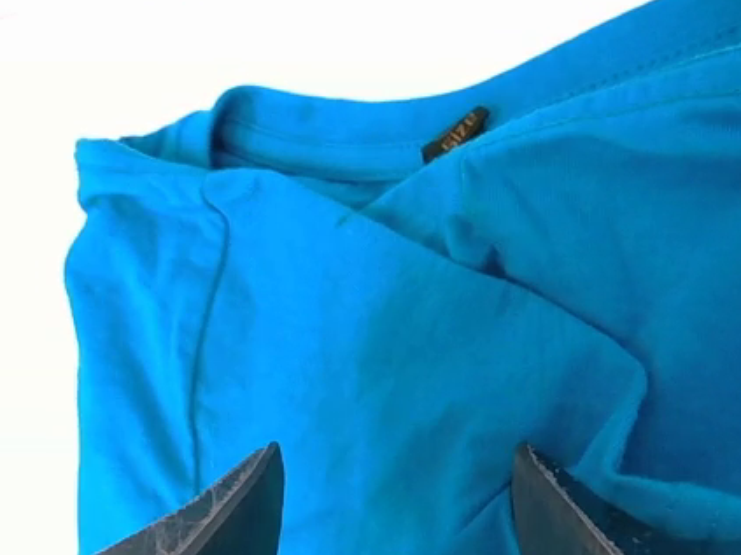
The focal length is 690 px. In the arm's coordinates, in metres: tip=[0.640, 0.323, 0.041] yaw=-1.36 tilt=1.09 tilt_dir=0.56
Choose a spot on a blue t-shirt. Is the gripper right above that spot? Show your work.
Blue t-shirt: pixel (668, 277)
Where the gripper would land: (436, 465)
Error right in the image ~ 0.054 m
Error up in the image ~ 0.038 m
Image right, in the arm's axes = (cos(yaw), sin(yaw)) = (cos(-1.36), sin(-1.36)) = (0.209, -0.978)
Image up, in the arm's axes = (-sin(yaw), cos(yaw)) = (0.978, 0.209)
Move = error right * image right + error up * image up = 0.054 * (0.209, -0.978) + 0.038 * (0.978, 0.209) = (0.048, -0.045) m
New position = tip + move = (0.640, 0.323) + (0.048, -0.045) = (0.688, 0.278) m
Length of the move = sqrt(0.048**2 + (-0.045)**2) = 0.066 m
Lined up (within 0.02 m)? 0.066 >= 0.02, so no
